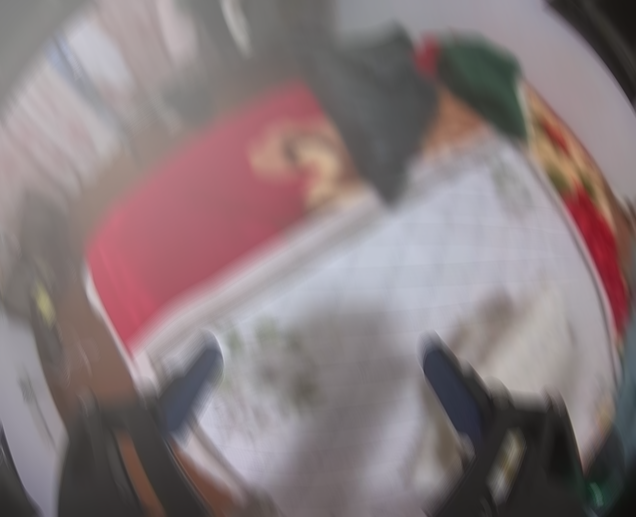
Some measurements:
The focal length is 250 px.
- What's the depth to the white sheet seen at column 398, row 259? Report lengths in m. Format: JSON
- {"answer_m": 0.291}
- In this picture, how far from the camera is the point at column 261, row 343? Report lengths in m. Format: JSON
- {"answer_m": 0.253}
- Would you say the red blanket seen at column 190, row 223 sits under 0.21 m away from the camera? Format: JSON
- {"answer": false}
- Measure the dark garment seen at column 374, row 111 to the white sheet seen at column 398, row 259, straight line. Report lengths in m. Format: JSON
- {"answer_m": 0.211}
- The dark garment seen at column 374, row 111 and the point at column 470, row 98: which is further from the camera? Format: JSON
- {"answer": "point at column 470, row 98"}
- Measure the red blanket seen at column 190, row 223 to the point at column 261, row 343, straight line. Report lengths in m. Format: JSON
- {"answer_m": 0.185}
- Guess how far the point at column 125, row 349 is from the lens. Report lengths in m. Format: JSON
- {"answer_m": 0.248}
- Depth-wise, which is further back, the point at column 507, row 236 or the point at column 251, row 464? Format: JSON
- {"answer": "point at column 507, row 236"}
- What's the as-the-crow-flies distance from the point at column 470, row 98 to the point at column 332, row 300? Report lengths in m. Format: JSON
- {"answer_m": 0.503}
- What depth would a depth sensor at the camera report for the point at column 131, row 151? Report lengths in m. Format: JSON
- {"answer_m": 0.872}
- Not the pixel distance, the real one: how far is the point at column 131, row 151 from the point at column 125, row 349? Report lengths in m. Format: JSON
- {"answer_m": 1.201}
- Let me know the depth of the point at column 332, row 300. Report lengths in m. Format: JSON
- {"answer_m": 0.271}
